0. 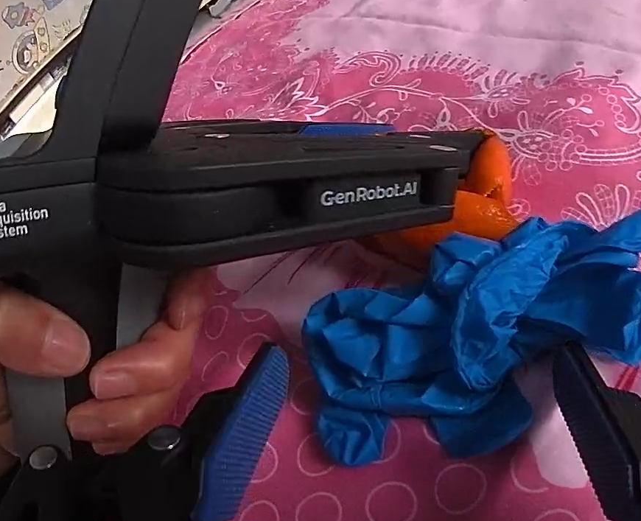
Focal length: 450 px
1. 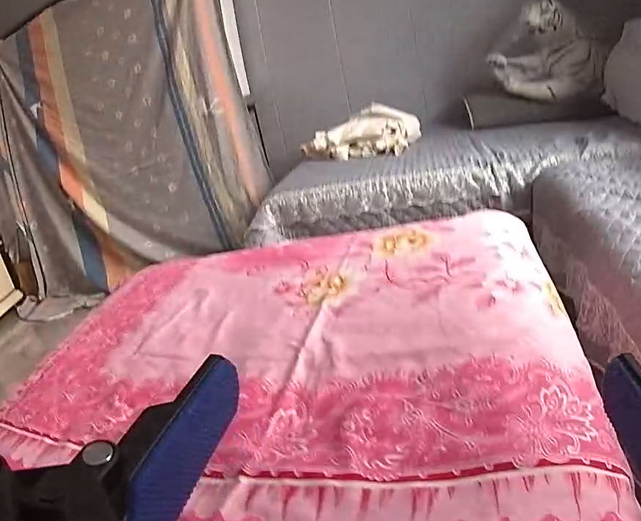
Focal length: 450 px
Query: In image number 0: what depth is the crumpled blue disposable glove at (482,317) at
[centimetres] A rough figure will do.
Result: 10 cm
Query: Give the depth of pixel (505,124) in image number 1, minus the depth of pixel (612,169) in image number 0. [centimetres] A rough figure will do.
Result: 171 cm
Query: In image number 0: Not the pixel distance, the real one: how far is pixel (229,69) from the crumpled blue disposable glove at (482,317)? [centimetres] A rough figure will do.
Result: 31 cm
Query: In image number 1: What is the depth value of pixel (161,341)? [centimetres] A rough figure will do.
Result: 58 cm
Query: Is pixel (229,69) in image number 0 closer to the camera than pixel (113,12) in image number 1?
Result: Yep
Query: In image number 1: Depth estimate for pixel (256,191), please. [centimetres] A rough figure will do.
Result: 212 cm
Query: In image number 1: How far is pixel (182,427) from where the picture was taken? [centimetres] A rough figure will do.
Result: 10 cm
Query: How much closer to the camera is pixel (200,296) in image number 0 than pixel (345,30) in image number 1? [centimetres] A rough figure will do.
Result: 198 cm
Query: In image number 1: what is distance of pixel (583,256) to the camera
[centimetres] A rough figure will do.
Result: 84 cm
